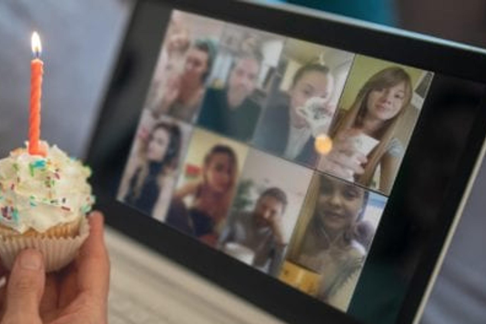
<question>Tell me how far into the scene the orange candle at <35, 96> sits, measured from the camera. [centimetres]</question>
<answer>43.6 centimetres</answer>
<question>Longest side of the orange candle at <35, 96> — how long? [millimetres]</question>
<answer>71 millimetres</answer>
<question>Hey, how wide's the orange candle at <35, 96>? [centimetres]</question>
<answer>0.6 centimetres</answer>
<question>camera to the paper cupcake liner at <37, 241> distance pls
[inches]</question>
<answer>17.7 inches</answer>
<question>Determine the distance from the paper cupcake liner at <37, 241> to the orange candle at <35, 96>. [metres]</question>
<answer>0.087 metres</answer>
